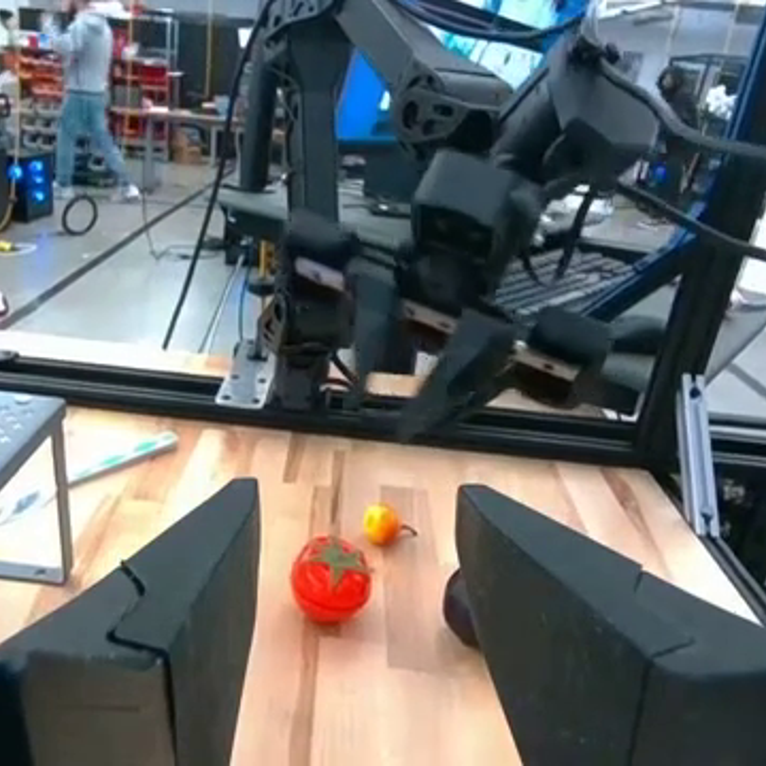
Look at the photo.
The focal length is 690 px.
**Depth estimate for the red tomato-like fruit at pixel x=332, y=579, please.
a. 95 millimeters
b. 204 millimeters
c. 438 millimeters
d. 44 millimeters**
c.

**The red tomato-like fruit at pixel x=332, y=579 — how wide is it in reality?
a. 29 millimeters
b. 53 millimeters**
b.

